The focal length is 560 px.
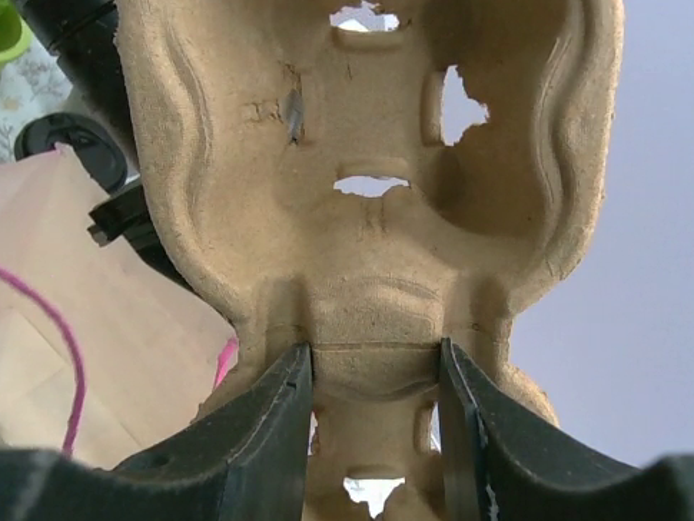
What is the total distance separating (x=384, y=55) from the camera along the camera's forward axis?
168mm

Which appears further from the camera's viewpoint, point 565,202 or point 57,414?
point 57,414

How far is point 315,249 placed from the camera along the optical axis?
160 millimetres

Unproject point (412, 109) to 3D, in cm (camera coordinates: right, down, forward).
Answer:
(2.0, -4.6, 17.3)

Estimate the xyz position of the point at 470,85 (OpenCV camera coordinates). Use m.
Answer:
(0.036, -0.051, 0.163)

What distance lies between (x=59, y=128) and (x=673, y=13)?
1.807 feet

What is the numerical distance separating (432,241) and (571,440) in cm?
8.6

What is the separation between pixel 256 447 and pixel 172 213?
0.07m

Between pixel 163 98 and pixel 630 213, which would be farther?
pixel 630 213

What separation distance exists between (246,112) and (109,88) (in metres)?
0.10

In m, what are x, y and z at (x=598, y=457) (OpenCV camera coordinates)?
(0.034, 0.027, 0.074)

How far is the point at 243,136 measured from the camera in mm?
152

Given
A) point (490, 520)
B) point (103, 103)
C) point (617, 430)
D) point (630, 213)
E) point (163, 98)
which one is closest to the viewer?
point (490, 520)

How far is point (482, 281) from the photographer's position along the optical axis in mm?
145

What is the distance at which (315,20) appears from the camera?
15.7 cm

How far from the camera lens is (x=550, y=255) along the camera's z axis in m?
0.14

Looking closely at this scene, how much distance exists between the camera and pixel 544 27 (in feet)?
0.43

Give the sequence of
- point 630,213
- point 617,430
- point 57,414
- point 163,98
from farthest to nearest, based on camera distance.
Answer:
1. point 617,430
2. point 630,213
3. point 57,414
4. point 163,98

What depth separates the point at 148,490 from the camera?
1.75 inches

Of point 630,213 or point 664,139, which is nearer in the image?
point 664,139

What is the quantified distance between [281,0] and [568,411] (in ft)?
2.02

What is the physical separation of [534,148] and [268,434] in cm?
9.3

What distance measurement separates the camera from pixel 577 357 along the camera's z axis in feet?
2.03
